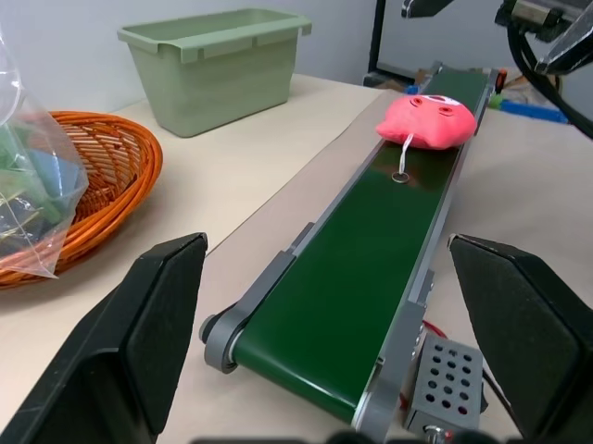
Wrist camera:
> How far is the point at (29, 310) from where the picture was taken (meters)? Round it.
0.31 m
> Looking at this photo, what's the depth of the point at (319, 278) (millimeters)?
255 mm
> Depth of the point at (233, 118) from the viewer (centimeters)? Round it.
62 cm
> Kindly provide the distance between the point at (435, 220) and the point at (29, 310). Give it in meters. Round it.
0.36 m
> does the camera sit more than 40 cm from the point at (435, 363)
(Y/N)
N
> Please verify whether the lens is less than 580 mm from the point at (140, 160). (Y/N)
Y
